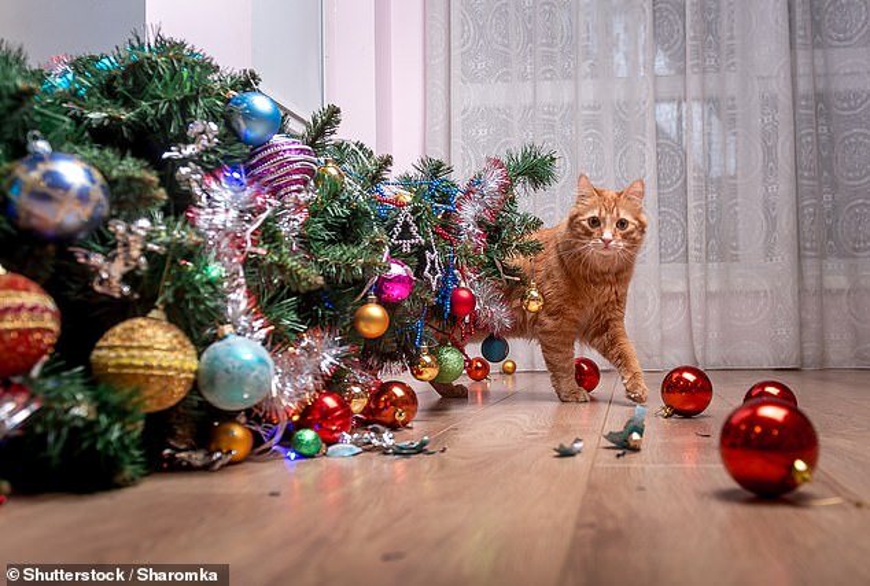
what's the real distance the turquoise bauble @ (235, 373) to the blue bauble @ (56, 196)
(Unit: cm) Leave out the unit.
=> 21.3
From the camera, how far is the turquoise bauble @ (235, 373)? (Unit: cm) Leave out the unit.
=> 101.8
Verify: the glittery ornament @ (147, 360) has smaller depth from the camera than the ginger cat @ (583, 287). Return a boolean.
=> True
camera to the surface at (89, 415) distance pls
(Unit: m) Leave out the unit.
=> 0.928
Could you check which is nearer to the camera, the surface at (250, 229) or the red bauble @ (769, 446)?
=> red bauble @ (769, 446)
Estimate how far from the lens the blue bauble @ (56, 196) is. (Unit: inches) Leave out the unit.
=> 36.1
